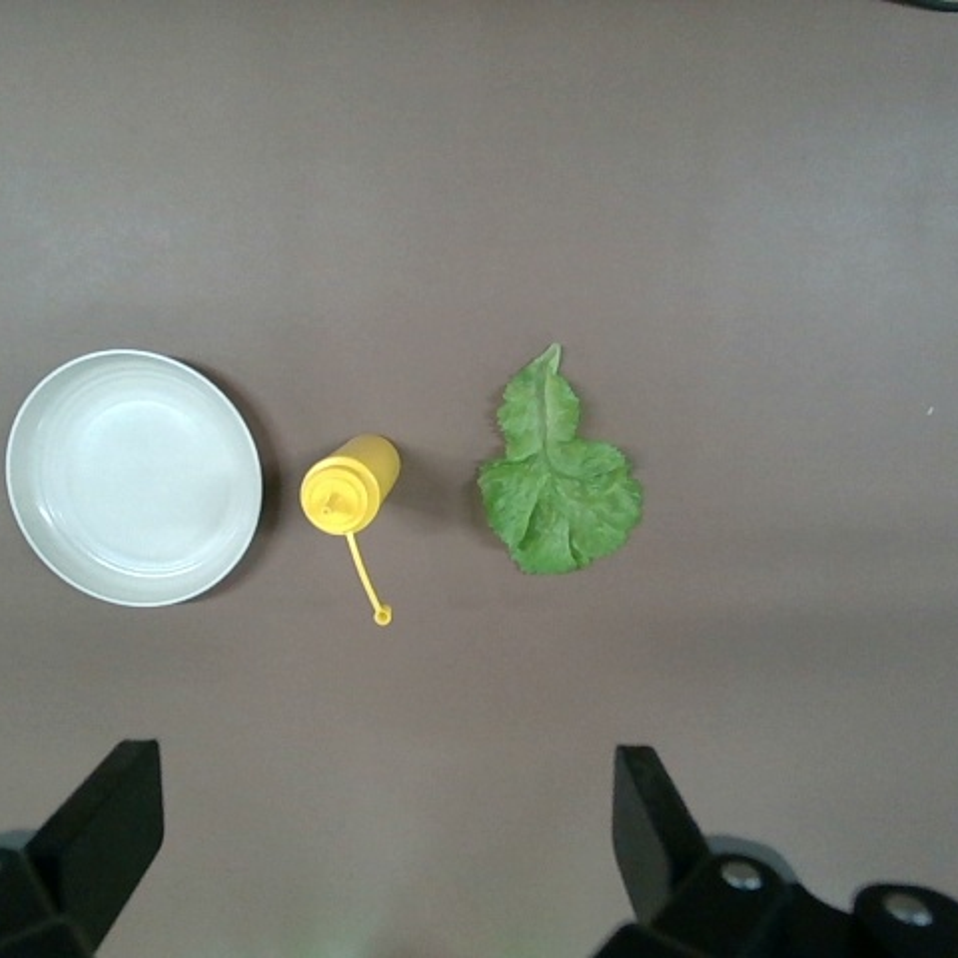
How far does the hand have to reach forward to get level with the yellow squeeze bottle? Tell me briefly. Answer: 28.5 cm or so.
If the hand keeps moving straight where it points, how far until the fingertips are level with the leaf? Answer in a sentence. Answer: The leaf is 41.5 cm ahead.
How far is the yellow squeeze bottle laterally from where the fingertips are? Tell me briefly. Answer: Maybe 4.4 cm to the left.
